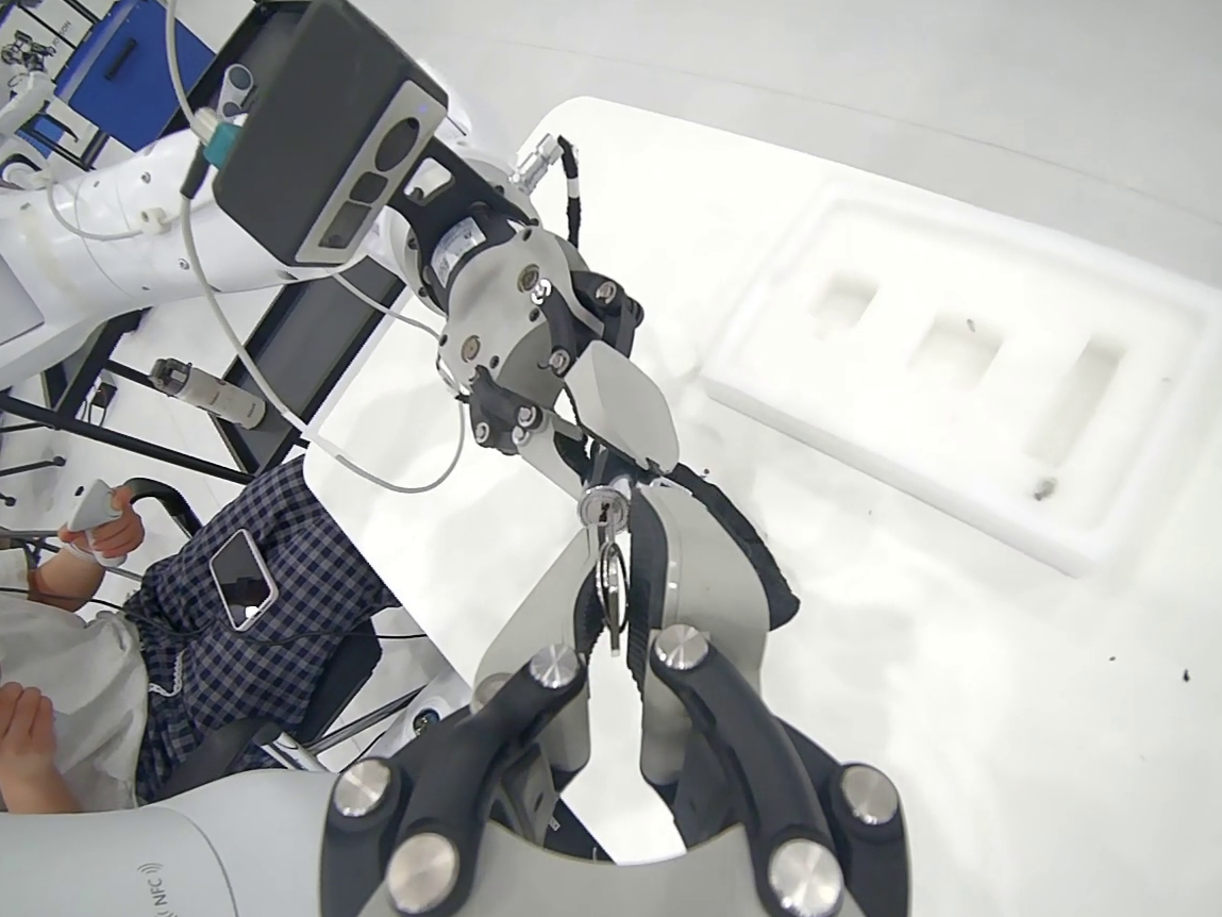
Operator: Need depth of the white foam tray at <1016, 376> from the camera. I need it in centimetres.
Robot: 33.9cm.
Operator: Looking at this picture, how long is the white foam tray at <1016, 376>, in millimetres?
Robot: around 314mm
